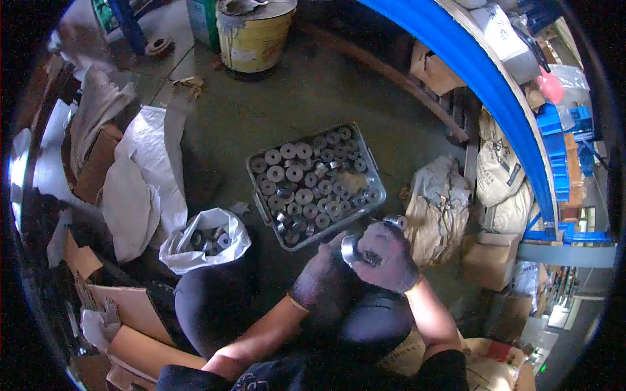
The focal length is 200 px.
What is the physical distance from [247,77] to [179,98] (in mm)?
287

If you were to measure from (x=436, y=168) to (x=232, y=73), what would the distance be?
97.4 centimetres

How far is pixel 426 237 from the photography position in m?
0.75

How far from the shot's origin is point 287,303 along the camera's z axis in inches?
11.83

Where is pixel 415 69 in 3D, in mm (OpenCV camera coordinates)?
(413, -514, 652)

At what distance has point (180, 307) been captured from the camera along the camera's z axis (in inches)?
8.97

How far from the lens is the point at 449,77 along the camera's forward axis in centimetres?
60.1

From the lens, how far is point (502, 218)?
905mm

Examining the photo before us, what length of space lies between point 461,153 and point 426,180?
0.41 metres

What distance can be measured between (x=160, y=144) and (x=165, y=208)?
0.23m

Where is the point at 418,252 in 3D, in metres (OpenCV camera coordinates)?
(0.434, 0.257, 0.754)

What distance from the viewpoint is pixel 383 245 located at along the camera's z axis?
0.29 meters

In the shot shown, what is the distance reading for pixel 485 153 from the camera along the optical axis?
2.660 feet

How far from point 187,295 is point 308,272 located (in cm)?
21.3

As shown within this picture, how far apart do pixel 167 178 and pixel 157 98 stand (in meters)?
0.39

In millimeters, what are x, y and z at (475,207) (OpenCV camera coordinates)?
(1018, 95, 998)

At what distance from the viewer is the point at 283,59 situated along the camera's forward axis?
651mm

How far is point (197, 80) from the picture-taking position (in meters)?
0.60
